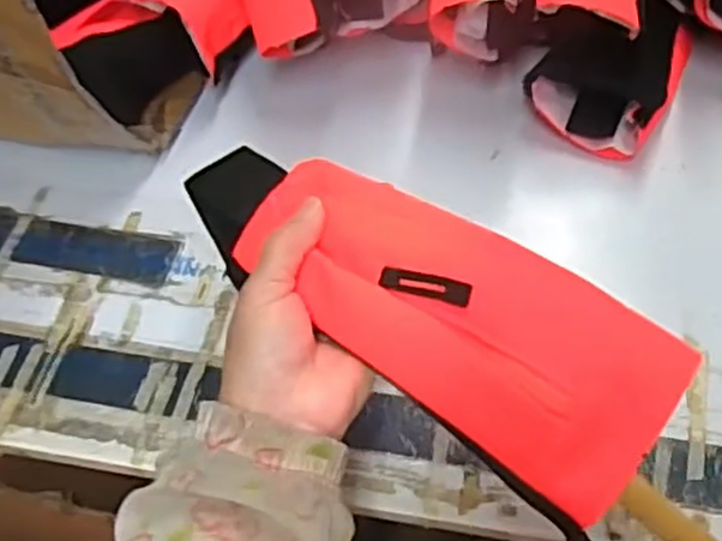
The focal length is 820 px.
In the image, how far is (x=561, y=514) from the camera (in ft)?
1.223

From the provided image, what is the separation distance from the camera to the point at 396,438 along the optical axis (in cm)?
51.6

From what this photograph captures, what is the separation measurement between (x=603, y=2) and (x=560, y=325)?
29.4cm

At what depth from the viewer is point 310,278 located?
0.410 m

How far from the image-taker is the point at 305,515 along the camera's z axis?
0.351 m

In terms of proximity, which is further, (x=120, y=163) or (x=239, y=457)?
(x=120, y=163)

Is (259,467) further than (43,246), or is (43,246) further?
(43,246)

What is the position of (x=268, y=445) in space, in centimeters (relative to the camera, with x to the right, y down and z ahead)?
(-4.1, 7.7, 37.1)

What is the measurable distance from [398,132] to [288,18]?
0.124 m

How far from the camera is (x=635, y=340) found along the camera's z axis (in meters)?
0.390

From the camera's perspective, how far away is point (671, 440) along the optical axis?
492mm

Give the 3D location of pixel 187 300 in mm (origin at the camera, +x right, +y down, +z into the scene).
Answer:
(-122, 21, 596)

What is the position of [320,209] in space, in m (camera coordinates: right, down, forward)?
(-0.020, -0.031, 0.421)

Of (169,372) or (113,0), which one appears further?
(113,0)

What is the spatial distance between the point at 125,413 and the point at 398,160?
0.891 feet

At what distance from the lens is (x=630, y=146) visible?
0.594 m

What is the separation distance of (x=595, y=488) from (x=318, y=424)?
0.130 m

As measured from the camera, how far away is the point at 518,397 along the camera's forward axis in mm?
377

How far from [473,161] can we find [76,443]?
0.343 m

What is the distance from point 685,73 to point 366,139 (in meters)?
0.265

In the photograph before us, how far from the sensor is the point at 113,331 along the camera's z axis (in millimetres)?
586

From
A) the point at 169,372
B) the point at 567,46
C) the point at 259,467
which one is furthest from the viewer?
the point at 567,46

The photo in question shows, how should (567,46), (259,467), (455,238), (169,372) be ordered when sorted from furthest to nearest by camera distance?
(567,46)
(169,372)
(455,238)
(259,467)
